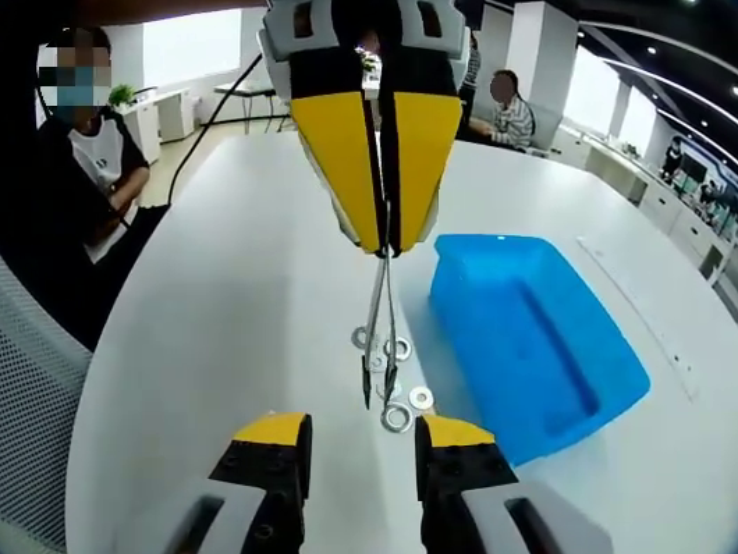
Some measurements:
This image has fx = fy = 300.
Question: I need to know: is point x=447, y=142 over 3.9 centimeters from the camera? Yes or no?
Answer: yes

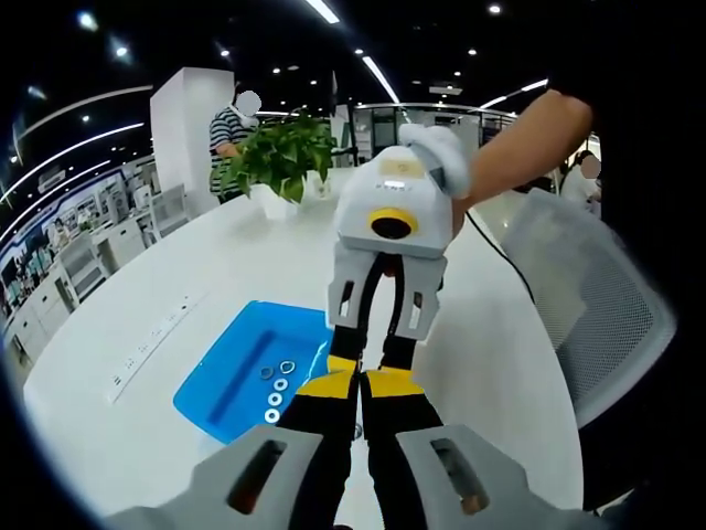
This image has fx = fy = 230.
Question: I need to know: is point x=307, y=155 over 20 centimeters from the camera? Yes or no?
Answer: yes

